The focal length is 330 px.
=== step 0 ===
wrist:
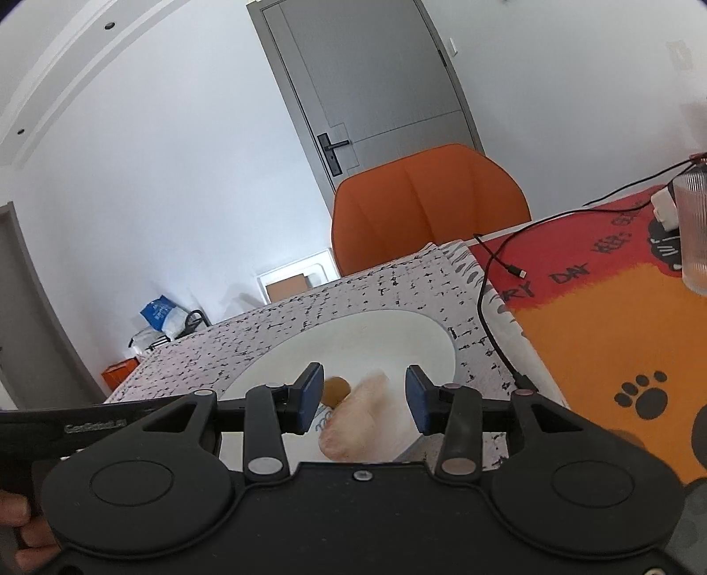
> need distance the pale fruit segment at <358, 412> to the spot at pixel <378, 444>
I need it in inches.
Somewhere around 1.1 inches.
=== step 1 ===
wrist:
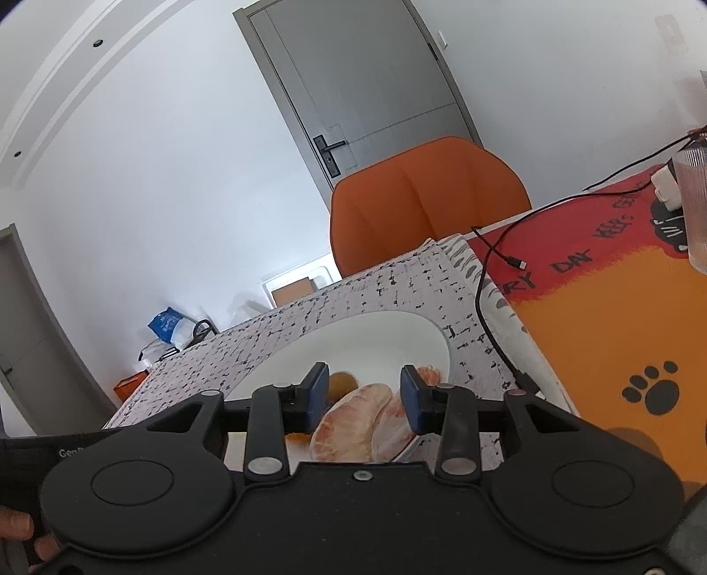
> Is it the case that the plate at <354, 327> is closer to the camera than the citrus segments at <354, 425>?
No.
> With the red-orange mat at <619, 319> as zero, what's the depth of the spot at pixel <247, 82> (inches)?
It's 47.9 inches deeper.
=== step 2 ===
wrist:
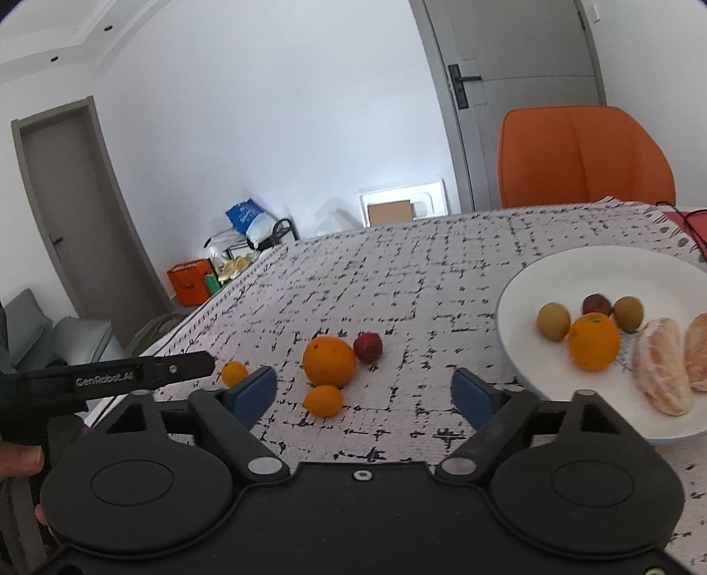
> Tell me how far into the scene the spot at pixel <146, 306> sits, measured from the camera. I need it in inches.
Approximately 91.0 inches.
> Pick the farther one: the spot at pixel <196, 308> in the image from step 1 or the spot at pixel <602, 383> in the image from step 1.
The more distant is the spot at pixel <196, 308> in the image from step 1.
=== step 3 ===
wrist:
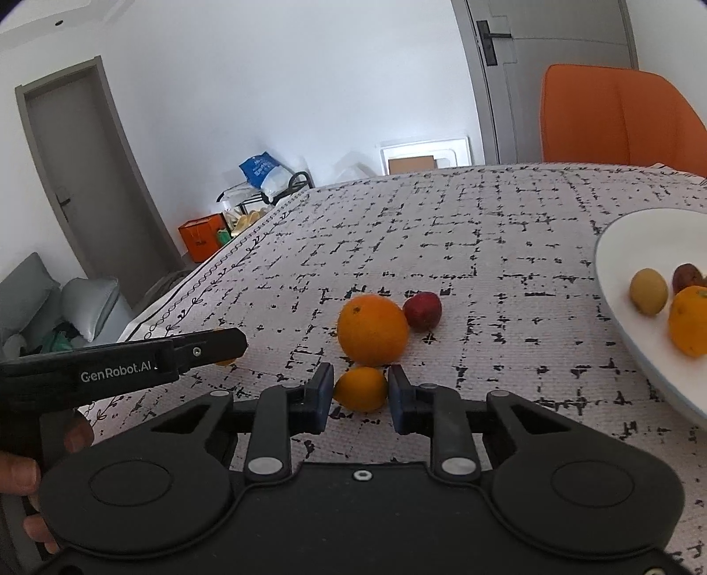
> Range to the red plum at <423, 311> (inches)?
7.5 inches.
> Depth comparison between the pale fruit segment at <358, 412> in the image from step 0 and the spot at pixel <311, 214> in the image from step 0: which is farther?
I'd go with the spot at pixel <311, 214> in the image from step 0.
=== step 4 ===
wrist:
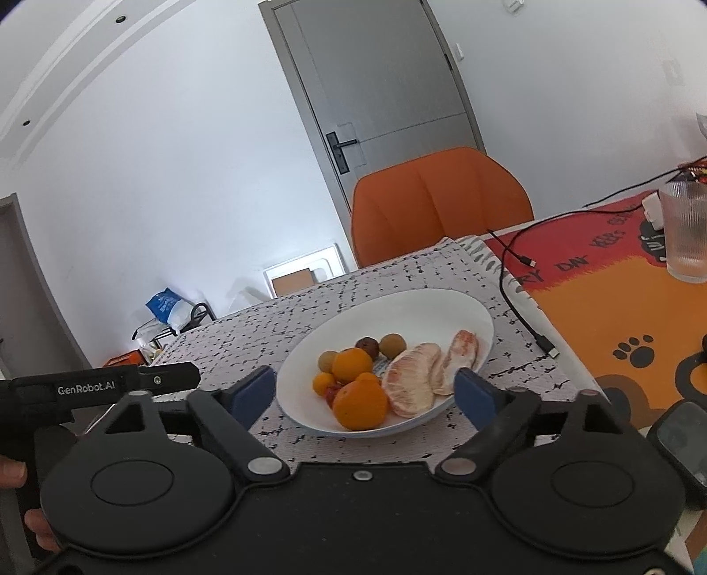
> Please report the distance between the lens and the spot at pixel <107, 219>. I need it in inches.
Roughly 67.6 inches.
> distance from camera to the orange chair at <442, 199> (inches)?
Around 32.7 inches.
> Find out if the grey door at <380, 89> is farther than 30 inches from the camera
Yes.
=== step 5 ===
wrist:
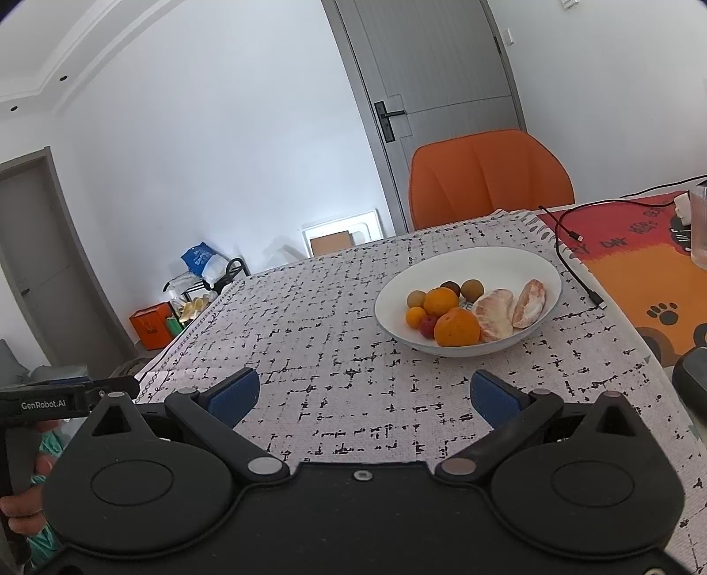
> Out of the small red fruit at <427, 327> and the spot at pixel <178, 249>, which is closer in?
The closer one is the small red fruit at <427, 327>.
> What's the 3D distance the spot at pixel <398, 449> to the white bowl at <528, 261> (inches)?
About 10.2 inches.
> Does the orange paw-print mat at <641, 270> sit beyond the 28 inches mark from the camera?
No.
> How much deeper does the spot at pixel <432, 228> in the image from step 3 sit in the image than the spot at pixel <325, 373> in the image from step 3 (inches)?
Something like 6.9 inches.
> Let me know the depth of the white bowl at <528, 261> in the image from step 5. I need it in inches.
13.9 inches from the camera.
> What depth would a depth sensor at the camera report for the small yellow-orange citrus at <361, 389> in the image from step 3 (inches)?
Approximately 4.9 inches.
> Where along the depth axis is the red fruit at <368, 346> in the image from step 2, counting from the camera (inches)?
10.0 inches or so.
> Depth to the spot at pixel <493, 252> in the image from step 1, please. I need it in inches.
It's 15.5 inches away.
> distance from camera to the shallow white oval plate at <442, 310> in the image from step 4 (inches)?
It's 13.0 inches away.
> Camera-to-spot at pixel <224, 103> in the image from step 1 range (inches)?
The depth is 57.4 inches.
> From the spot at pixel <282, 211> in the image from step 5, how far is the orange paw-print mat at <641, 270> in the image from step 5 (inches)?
Straight line: 73.3 inches.
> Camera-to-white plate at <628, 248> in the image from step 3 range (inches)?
6.4 inches from the camera.
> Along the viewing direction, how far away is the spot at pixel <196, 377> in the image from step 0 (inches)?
Around 15.9 inches.
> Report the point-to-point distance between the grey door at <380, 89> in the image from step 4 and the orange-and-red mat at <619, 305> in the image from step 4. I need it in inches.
roughly 64.7 inches
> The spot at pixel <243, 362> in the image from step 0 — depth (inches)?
I'd say 15.6 inches.
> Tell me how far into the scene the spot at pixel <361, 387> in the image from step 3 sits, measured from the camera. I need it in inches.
Its depth is about 4.9 inches.
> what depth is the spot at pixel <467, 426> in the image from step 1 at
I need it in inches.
Close to 2.8 inches.
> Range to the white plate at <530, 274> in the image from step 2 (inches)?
I'd say 9.5 inches.
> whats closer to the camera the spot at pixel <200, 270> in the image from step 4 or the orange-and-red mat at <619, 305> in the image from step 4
The orange-and-red mat at <619, 305> in the image from step 4, I think.
